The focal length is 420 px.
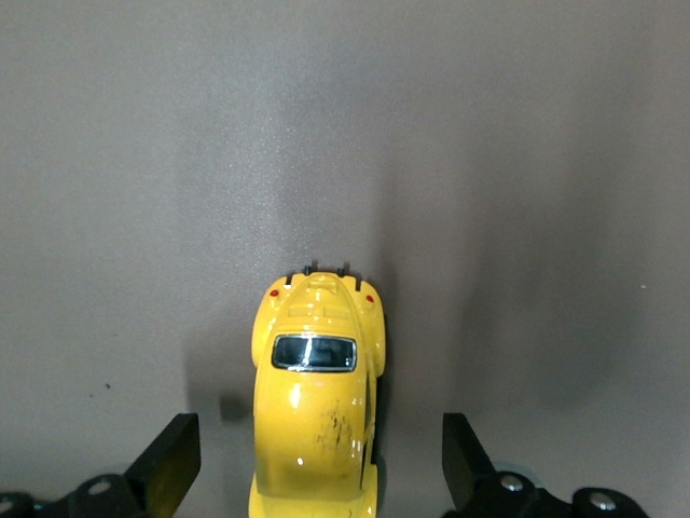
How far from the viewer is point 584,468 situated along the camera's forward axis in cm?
16.1

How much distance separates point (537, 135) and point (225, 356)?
137 mm

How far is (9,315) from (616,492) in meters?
0.206

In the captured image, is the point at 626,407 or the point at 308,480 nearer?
the point at 308,480

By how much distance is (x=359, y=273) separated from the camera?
0.152 m

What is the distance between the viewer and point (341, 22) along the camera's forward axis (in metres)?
0.137

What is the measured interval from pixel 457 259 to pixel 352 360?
5.3 cm

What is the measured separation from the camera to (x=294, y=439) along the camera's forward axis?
0.413 feet

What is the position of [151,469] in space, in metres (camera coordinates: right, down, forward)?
(-0.055, 0.058, 0.116)

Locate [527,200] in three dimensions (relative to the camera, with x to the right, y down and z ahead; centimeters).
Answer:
(6.2, -2.2, 14.4)

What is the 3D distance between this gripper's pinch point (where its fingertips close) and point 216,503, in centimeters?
5.7

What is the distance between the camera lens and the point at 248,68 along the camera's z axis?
0.141 metres

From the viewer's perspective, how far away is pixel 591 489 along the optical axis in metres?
0.101

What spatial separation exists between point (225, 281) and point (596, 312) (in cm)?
13.6

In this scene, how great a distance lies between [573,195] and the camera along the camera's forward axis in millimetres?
143

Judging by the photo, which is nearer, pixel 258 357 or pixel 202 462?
pixel 258 357

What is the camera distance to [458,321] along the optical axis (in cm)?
15.3

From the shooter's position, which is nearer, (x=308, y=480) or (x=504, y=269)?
(x=308, y=480)

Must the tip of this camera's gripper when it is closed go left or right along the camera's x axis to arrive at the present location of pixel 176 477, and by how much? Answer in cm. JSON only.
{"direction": "left", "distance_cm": 4.4}

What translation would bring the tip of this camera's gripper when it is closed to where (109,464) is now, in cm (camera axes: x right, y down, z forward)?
(-8.7, 2.0, 0.5)

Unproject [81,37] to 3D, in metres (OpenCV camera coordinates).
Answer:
(-0.091, -0.077, 0.141)

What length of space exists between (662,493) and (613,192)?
0.390 feet

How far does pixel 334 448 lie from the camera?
0.416ft

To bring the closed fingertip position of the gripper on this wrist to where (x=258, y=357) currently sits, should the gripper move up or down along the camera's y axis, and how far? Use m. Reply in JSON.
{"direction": "up", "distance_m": 0.031}

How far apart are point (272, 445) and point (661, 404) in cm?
14.3
